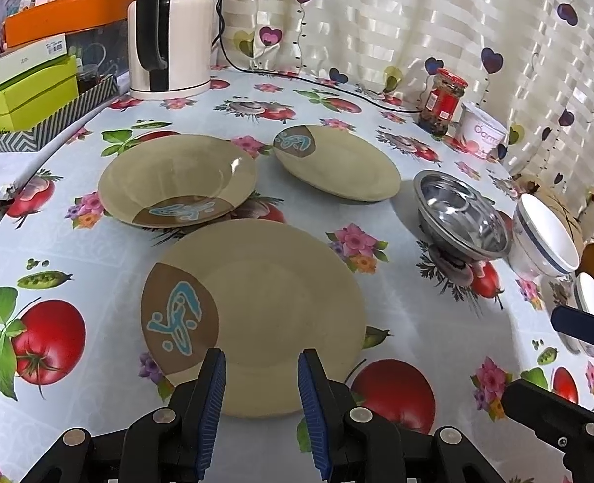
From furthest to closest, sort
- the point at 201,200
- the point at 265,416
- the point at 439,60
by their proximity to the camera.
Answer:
1. the point at 439,60
2. the point at 201,200
3. the point at 265,416

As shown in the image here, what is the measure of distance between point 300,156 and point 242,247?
15.1 cm

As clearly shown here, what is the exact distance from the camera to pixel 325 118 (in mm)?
449

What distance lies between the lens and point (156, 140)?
292mm

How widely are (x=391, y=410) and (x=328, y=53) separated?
64.6cm

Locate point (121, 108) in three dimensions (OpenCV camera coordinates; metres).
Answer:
(-0.263, -0.219, 0.383)

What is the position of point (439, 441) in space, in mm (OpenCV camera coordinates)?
(40, 51, 61)

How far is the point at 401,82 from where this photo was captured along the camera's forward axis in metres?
0.595

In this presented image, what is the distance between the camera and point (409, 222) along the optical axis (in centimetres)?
30.8

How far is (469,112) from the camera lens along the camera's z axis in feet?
1.648

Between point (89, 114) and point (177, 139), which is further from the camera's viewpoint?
point (89, 114)

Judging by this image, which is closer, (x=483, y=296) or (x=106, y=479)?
(x=106, y=479)

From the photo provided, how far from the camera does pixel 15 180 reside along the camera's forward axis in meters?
0.248

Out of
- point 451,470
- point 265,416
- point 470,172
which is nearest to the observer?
point 451,470

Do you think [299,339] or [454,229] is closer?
[299,339]

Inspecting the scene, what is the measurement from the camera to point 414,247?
28.2 cm

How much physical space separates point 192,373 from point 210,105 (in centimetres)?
39.2

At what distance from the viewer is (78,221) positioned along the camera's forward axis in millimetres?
221

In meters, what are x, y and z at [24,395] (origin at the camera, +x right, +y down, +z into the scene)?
(-0.175, 0.094, 0.116)

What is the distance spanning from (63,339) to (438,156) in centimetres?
54.8

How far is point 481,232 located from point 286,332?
0.263 metres

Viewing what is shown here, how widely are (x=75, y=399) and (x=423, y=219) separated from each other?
0.326 meters

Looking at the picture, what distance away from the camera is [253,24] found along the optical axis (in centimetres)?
48.6
